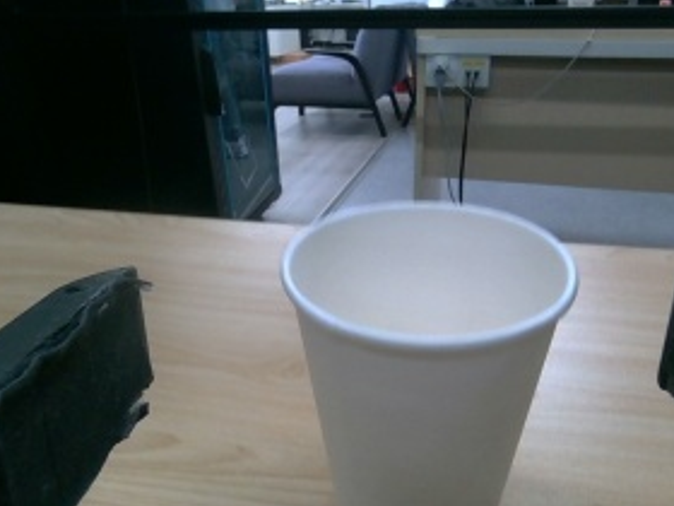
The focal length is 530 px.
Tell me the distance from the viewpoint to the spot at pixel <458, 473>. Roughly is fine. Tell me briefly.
Roughly 151 mm from the viewpoint.
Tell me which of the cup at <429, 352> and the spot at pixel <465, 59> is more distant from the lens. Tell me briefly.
The spot at pixel <465, 59>, it's more distant.
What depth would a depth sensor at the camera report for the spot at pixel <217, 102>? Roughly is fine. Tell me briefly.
The camera is 1528 mm from the spot at pixel <217, 102>.
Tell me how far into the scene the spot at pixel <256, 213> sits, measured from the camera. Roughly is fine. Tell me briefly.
Roughly 1949 mm.
